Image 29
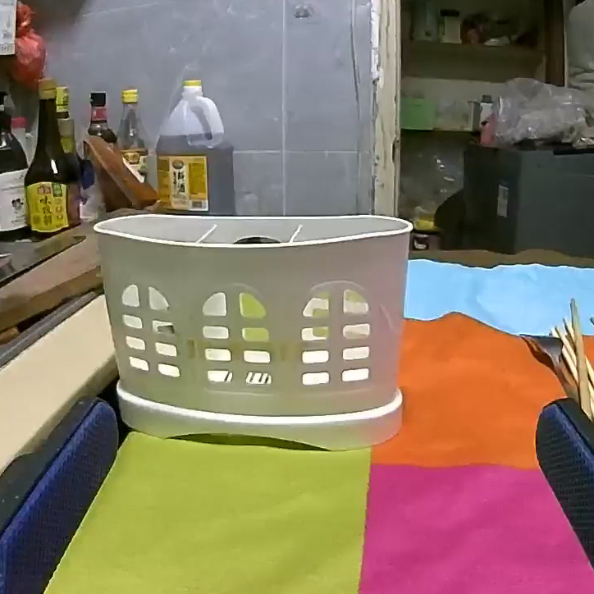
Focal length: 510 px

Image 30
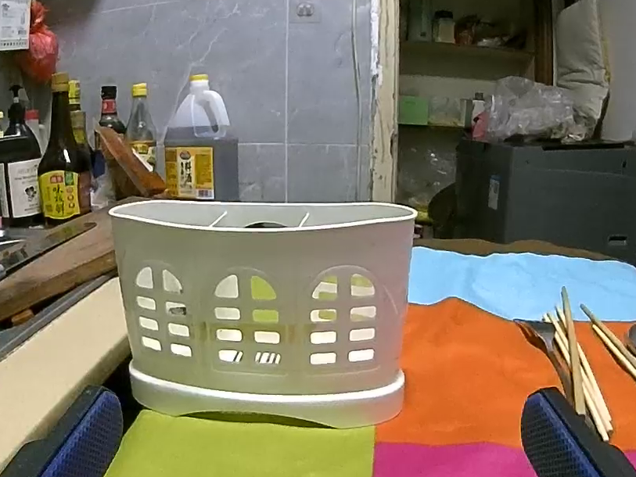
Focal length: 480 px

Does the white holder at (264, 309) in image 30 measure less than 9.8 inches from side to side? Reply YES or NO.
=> YES
